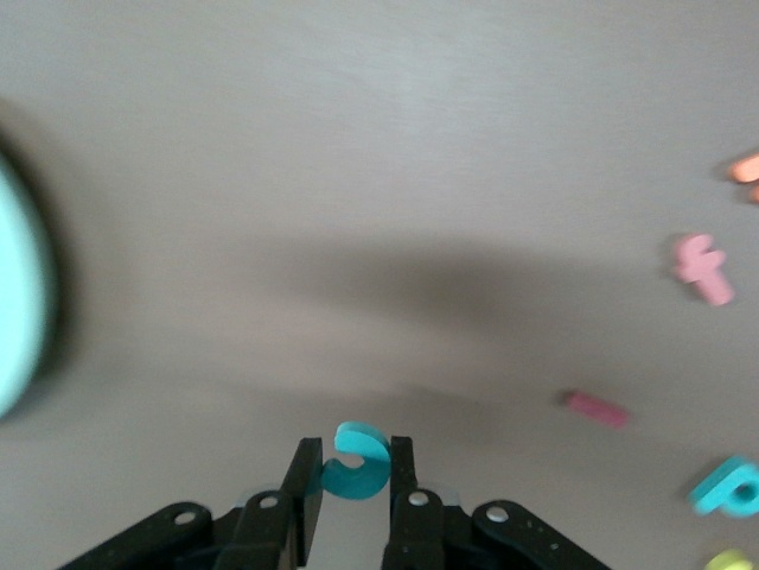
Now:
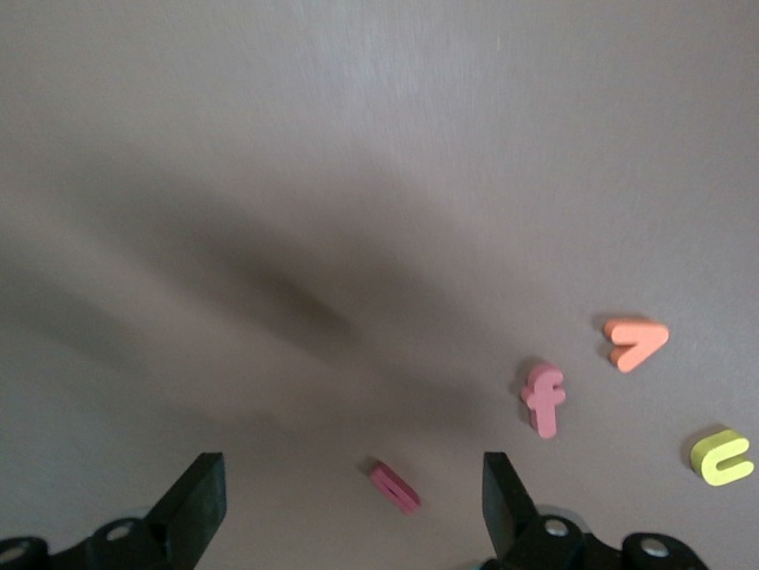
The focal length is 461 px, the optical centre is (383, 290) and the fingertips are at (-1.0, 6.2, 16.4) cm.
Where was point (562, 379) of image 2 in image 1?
[712, 240]
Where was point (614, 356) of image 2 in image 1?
[755, 195]
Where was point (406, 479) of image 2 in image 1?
[605, 396]
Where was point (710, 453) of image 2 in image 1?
out of view
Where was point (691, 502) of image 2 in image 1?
out of view
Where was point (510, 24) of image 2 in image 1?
out of view
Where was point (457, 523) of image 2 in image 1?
[677, 421]
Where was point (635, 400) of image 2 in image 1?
out of view
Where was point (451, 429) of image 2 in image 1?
[621, 335]
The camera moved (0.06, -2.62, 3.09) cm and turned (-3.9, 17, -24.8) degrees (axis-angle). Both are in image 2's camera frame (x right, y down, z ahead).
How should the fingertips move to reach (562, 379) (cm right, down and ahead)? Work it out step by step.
Same point in image 1: (712, 240)
Lens distortion: small
Without the rotation = (712, 240) rotated by (3.9, -17, 24.8) degrees = (539, 314)
Disparity in y = 314 - 379 = -65 px
Pixels from centre = 314 - 290 = 24 px
Depth = (focal length · move down - pixels from centre · move ahead) / disparity = (461 · (-2.62) - 24 · 3.09) / (-65) = (-1207.82 - 74.16) / (-65) = -1281.98 / (-65) = 19.7 cm
Right of the camera = (x - centre x) · depth / focal length = (562 - 383) · 19.7 / 461 = 7.6 cm
Down from the camera = (y - centre y) · depth / focal length = (379 - 290) · 19.7 / 461 = 3.8 cm
Offset = (right, down, depth) - fingertips = (7.6, 3.8, 19.7) - (-1.0, 6.2, 16.4) = (8.6, -2.4, 3.3) cm
Is that point where the fingertips would close? no
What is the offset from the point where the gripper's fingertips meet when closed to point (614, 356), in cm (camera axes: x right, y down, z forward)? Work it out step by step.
Same point in image 1: (755, 195)
Lens distortion: small
Without the rotation = (755, 195) rotated by (3.9, -17, 24.8) degrees = (583, 294)
Disparity in y = 294 - 356 = -62 px
Pixels from centre = 294 - 290 = 4 px
Depth = (focal length · move down - pixels from centre · move ahead) / disparity = (461 · (-2.62) - 4 · 3.09) / (-62) = (-1207.82 - 12.36) / (-62) = -1220.18 / (-62) = 19.7 cm
Right of the camera ≈ 10.0 cm
Down from the camera ≈ 2.9 cm
Offset = (right, down, depth) - fingertips = (10.0, 2.9, 19.7) - (-1.0, 6.2, 16.4) = (11.0, -3.3, 3.3) cm
Is that point where the fingertips would close? no
